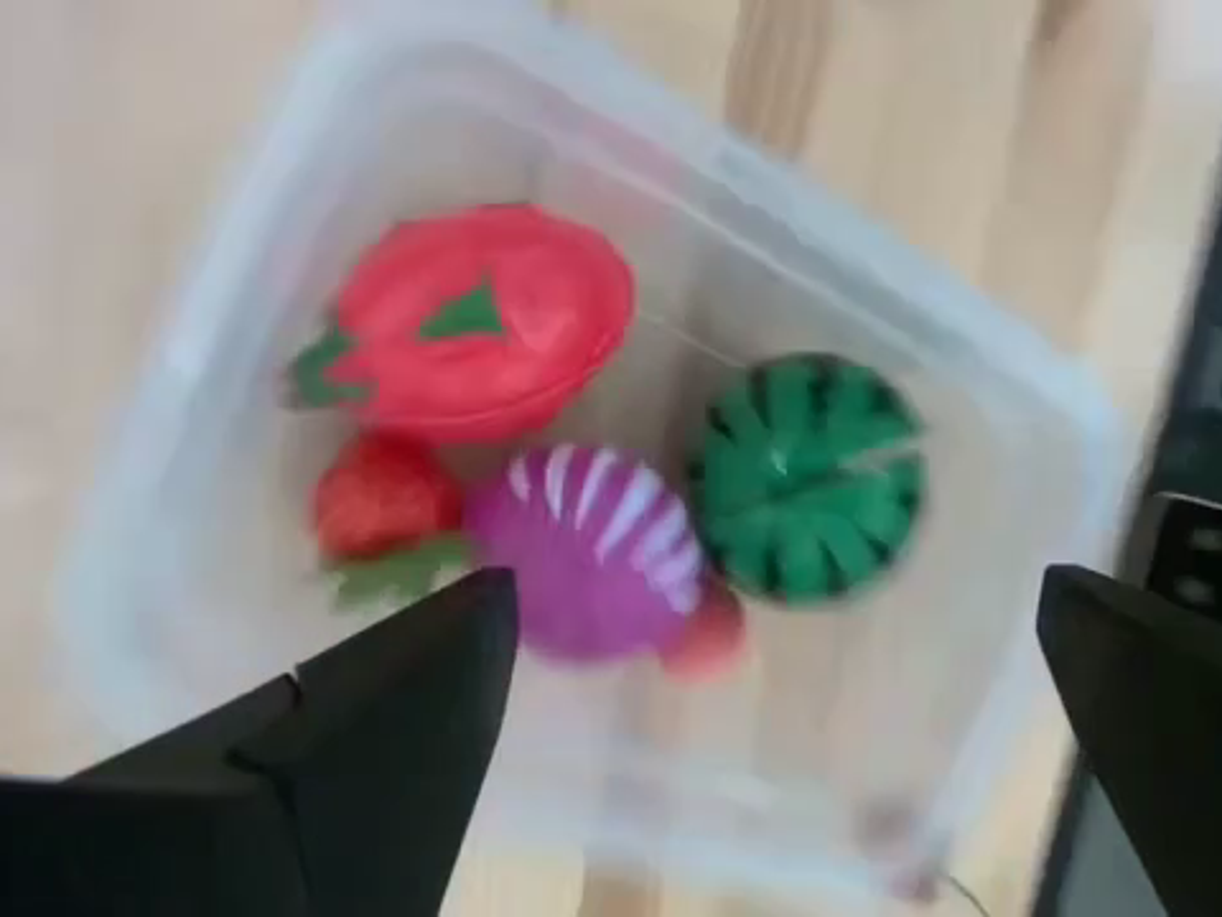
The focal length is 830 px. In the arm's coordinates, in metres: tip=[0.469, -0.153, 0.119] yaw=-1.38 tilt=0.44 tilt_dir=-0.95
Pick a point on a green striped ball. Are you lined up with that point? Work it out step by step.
Green striped ball: pixel (810, 477)
Going straight down, the gripper lands at: (619, 497)
Error right in the picture: about 0.042 m
Error up in the picture: about 0.003 m
Picture right, in the arm's axes = (cos(yaw), sin(yaw)) = (cos(-1.38), sin(-1.38)) = (0.190, -0.982)
Picture up, in the arm's axes = (-sin(yaw), cos(yaw)) = (0.982, 0.190)
Move = error right * picture right + error up * picture up = 0.042 * (0.190, -0.982) + 0.003 * (0.982, 0.190) = (0.011, -0.041) m
New position = tip + move = (0.469, -0.153) + (0.011, -0.041) = (0.480, -0.194) m
Length of the move = sqrt(0.011^2 + (-0.041)^2) = 0.042 m
Lined up (within 0.02 m)? 0.042 >= 0.02, so no
